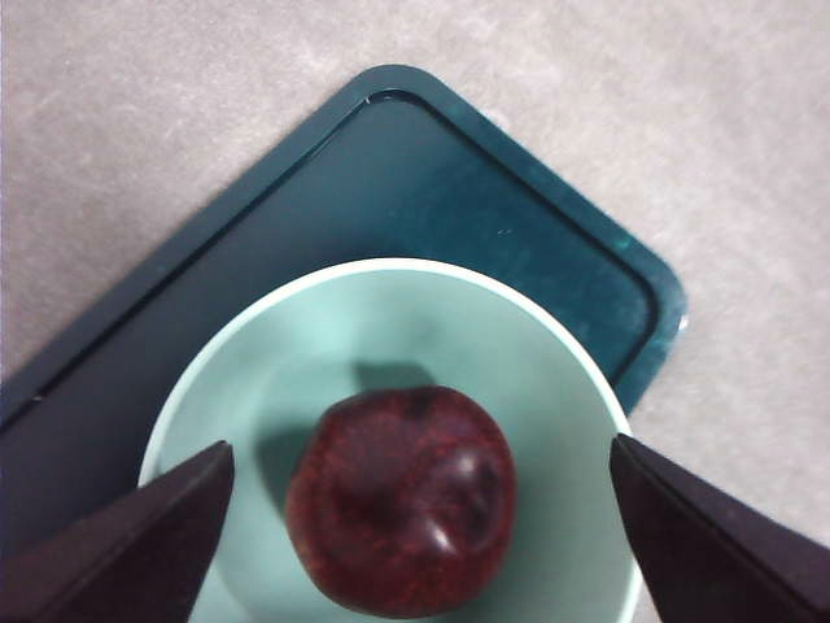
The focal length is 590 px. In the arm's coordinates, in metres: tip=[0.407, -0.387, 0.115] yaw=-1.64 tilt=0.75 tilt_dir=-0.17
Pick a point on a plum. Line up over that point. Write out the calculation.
Plum: pixel (402, 501)
Spot straight below the gripper: (422, 466)
Error right in the image ≈ -0.004 m
Error up in the image ≈ -0.008 m
Image right, in the arm's axes = (cos(yaw), sin(yaw)) = (cos(-1.64), sin(-1.64)) = (-0.069, -0.998)
Image up, in the arm's axes = (-sin(yaw), cos(yaw)) = (0.998, -0.069)
Move = error right * image right + error up * image up = -0.004 * (-0.069, -0.998) + (-0.008) * (0.998, -0.069) = (-0.008, 0.005) m
Goal = tip + move = (0.407, -0.387) + (-0.008, 0.005) = (0.399, -0.382) m
Length of the move = sqrt((-0.008)^2 + 0.005^2) = 0.009 m
Lined up already (within 0.02 m)? 0.009 < 0.02, so yes
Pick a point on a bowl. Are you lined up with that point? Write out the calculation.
Bowl: pixel (389, 313)
Spot straight below the gripper: (422, 466)
Error right in the image ≈ -0.008 m
Error up in the image ≈ 0.049 m
Image right, in the arm's axes = (cos(yaw), sin(yaw)) = (cos(-1.64), sin(-1.64)) = (-0.069, -0.998)
Image up, in the arm's axes = (-sin(yaw), cos(yaw)) = (0.998, -0.069)
Move = error right * image right + error up * image up = -0.008 * (-0.069, -0.998) + 0.049 * (0.998, -0.069) = (0.049, 0.005) m
Goal = tip + move = (0.407, -0.387) + (0.049, 0.005) = (0.456, -0.382) m
Length of the move = sqrt(0.049^2 + 0.005^2) = 0.049 m
Lined up (within 0.02 m)? 0.049 >= 0.02, so no
